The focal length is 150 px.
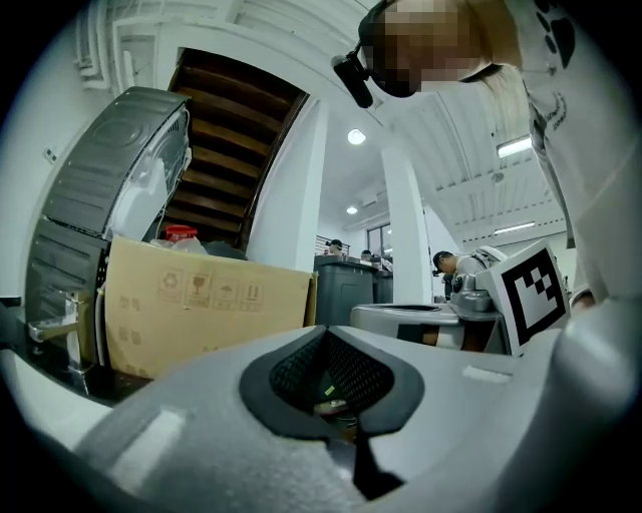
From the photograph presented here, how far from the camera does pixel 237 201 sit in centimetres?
173.6

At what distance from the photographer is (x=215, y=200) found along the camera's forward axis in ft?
5.206

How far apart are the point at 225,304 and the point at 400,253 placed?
1175 mm

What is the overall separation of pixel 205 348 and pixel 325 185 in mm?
5843

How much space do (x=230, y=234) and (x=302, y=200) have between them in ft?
5.919

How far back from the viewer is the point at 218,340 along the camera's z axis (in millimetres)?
270

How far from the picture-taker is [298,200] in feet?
2.536

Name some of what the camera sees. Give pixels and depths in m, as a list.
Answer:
- box [201,312]: 0.256 m

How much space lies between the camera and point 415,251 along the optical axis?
1.014 m

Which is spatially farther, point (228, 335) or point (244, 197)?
point (244, 197)

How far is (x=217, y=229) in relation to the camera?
1.850m

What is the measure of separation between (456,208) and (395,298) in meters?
3.126

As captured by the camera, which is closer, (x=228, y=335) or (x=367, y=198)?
(x=228, y=335)

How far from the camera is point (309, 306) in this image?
444mm

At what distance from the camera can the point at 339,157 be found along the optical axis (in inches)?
163.07

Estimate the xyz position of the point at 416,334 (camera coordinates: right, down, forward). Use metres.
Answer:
(0.072, 0.063, 0.098)

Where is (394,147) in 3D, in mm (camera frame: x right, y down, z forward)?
(755, -1121, 1320)

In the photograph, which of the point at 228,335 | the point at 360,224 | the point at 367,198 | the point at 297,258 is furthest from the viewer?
the point at 360,224
